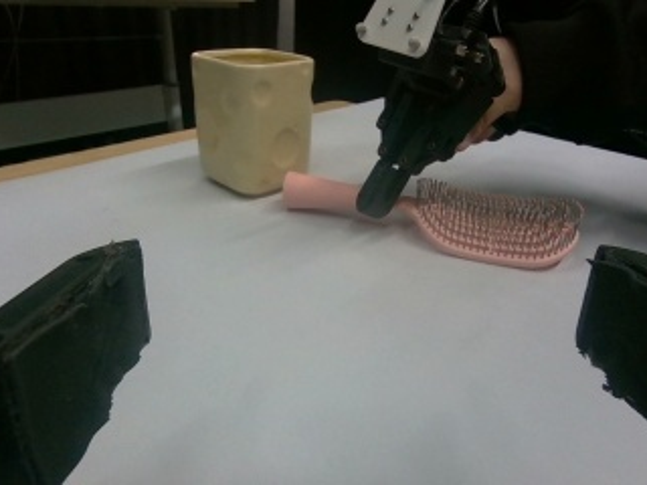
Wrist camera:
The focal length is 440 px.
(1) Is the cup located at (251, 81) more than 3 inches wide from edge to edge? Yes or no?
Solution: Yes
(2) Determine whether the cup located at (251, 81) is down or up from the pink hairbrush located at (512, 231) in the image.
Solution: Up
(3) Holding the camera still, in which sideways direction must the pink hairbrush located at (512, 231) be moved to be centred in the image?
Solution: Left
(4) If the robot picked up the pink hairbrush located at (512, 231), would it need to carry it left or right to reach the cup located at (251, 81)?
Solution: Left
